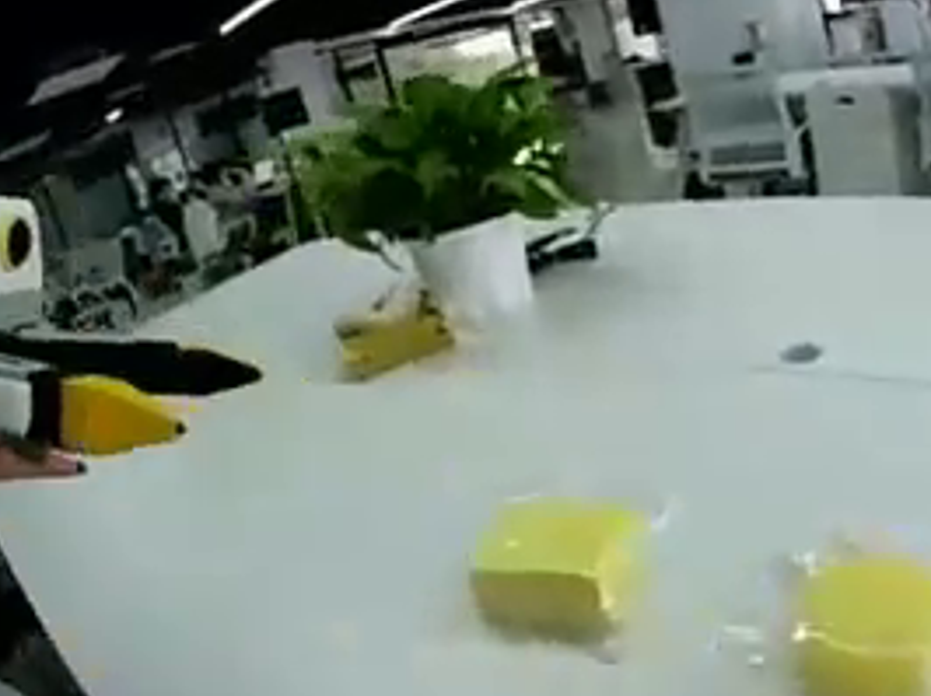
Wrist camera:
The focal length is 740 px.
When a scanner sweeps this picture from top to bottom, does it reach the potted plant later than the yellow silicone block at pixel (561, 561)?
no
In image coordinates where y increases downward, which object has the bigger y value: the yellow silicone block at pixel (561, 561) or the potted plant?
the yellow silicone block
